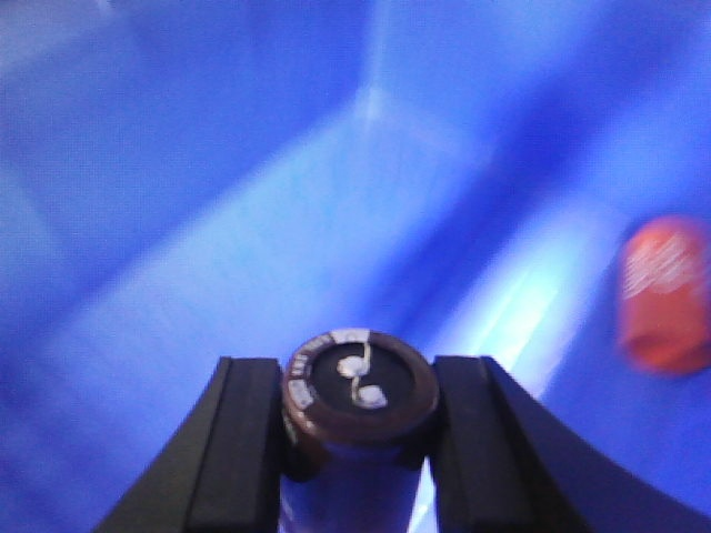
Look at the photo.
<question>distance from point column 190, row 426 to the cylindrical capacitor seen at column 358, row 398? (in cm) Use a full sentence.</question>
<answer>The estimated distance from the cylindrical capacitor seen at column 358, row 398 to point column 190, row 426 is 2.7 cm.</answer>
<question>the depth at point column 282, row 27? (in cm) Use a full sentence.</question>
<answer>Along the camera's viewing axis, point column 282, row 27 is 32.9 cm out.</answer>
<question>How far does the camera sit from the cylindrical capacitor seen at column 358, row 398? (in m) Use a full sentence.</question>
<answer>From where the picture was taken, the cylindrical capacitor seen at column 358, row 398 is about 0.093 m away.</answer>
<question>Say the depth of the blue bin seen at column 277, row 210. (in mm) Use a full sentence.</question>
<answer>The range from the camera to the blue bin seen at column 277, row 210 is 372 mm.</answer>
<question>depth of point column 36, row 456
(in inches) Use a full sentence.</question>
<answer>The estimated depth of point column 36, row 456 from the camera is 10.1 in.</answer>
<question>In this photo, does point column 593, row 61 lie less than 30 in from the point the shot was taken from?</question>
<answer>yes</answer>
